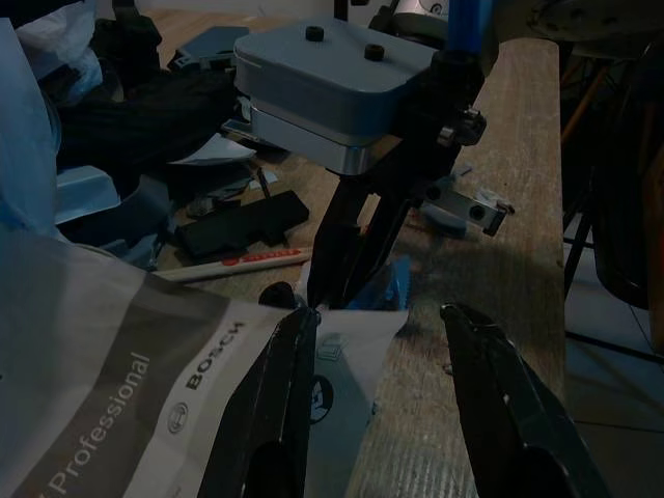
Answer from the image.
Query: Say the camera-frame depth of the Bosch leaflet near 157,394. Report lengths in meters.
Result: Looks like 0.154 m.
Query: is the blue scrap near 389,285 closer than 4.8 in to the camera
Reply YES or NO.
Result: NO
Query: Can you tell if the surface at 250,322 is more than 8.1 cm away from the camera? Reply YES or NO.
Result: YES
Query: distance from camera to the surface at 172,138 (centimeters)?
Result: About 28.0 cm from the camera.
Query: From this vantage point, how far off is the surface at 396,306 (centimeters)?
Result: Around 22.2 cm.
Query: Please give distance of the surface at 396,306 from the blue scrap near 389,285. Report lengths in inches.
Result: Around 0.5 in.
